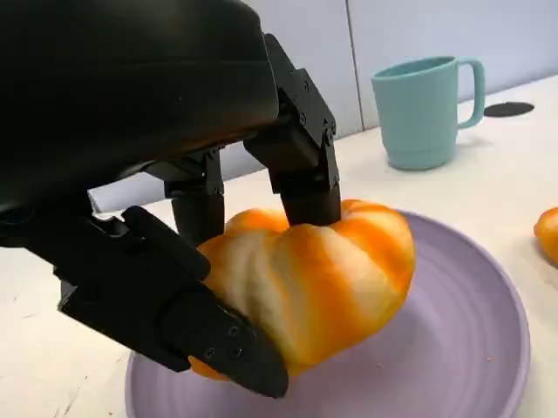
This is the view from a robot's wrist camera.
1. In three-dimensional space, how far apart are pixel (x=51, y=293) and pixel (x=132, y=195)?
20.4cm.
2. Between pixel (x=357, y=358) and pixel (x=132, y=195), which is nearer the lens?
Pixel (x=357, y=358).
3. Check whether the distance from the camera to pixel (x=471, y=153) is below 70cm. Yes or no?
Yes.
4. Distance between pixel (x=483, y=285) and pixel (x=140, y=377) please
18.6cm.
